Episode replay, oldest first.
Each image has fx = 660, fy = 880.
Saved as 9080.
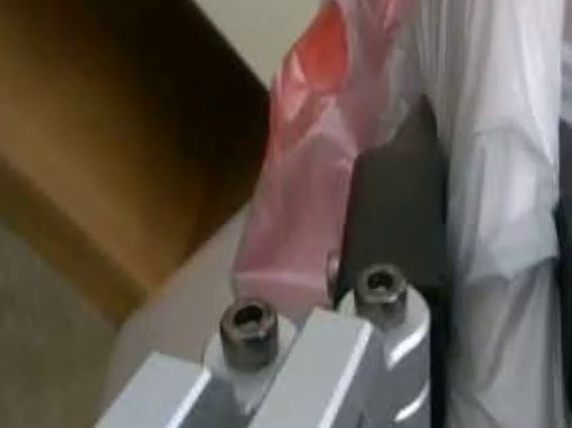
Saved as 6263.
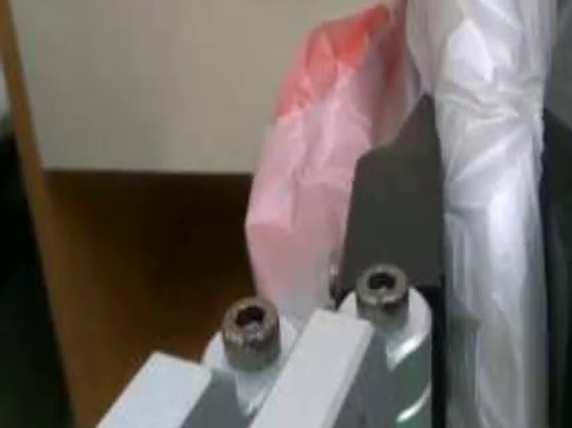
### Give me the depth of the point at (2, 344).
776 mm.

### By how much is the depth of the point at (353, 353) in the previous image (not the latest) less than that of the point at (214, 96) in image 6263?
366 mm.

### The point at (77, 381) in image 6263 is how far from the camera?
576 mm.

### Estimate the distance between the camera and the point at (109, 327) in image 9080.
689 mm.

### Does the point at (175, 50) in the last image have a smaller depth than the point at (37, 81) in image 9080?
Yes.

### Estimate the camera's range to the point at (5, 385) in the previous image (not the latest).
615 mm.

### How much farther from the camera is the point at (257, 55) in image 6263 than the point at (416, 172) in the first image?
318 mm.

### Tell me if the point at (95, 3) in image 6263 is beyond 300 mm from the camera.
Yes.

